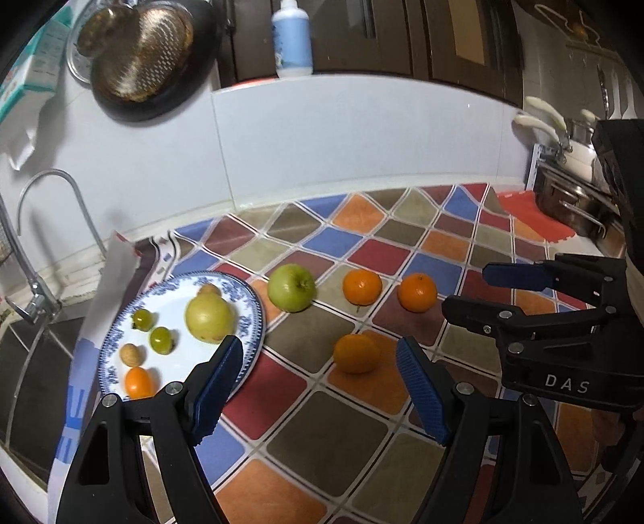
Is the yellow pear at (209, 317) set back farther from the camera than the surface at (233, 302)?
No.
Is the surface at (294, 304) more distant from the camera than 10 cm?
Yes.
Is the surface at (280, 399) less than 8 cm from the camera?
No.
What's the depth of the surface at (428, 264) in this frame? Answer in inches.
12
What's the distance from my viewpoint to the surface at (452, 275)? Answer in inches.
11
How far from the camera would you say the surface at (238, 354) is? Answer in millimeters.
104
